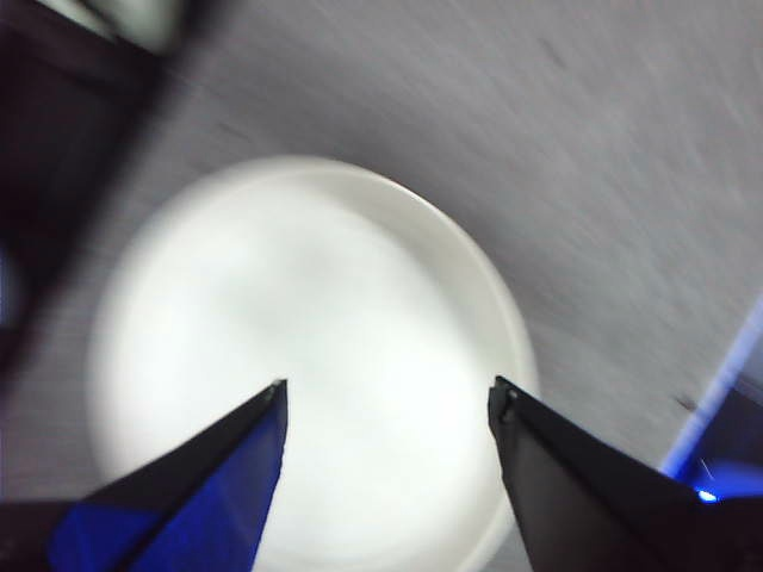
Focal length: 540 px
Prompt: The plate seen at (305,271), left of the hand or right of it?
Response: left

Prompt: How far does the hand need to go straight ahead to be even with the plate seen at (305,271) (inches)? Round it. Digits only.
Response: 5

